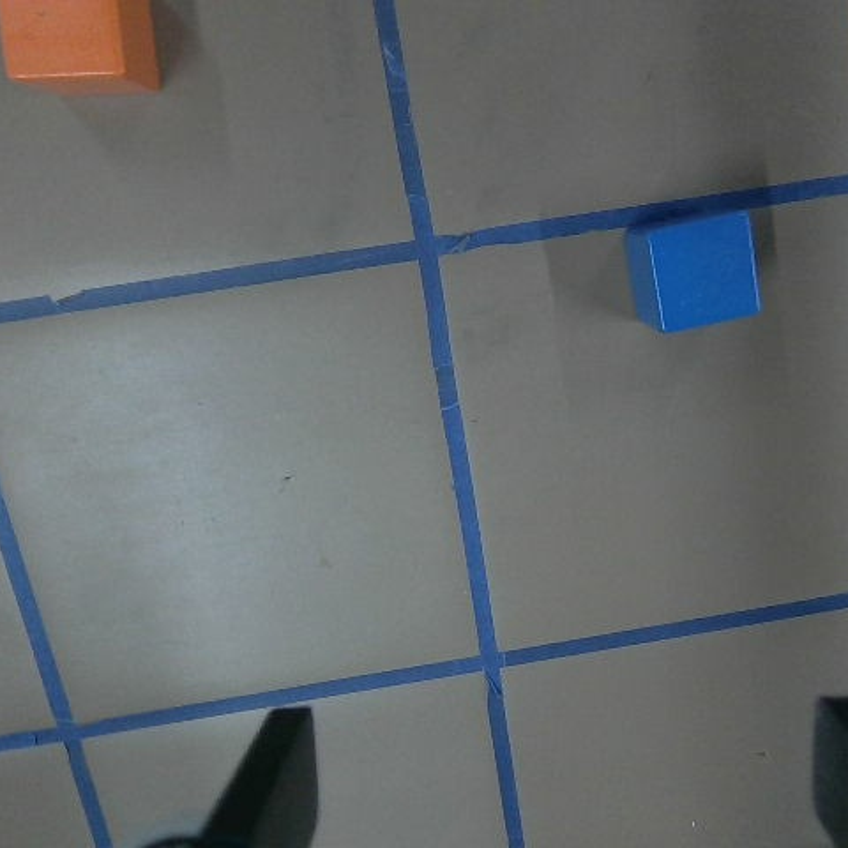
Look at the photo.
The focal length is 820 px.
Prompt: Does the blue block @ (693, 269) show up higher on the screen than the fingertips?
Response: yes

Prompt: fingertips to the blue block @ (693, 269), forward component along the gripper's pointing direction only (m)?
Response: 0.232

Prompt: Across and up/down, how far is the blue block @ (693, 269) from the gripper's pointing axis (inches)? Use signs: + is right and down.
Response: [3.1, -4.3]

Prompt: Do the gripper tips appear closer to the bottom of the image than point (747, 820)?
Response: no

